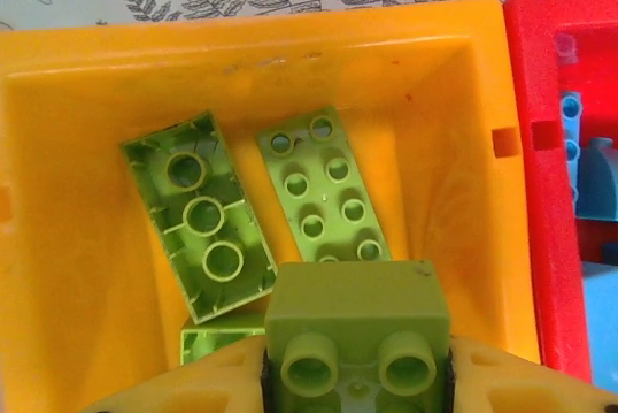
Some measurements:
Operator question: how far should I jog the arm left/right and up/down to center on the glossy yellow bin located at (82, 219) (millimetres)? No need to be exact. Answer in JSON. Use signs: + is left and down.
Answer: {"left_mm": 69, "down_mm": -17}
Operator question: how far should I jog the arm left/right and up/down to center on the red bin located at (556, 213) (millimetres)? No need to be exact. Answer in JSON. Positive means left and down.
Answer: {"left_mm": -48, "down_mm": -22}
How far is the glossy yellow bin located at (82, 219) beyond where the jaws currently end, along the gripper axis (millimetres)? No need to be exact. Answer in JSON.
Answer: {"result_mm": 29}
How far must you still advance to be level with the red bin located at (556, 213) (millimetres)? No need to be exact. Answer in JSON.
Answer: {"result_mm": 25}
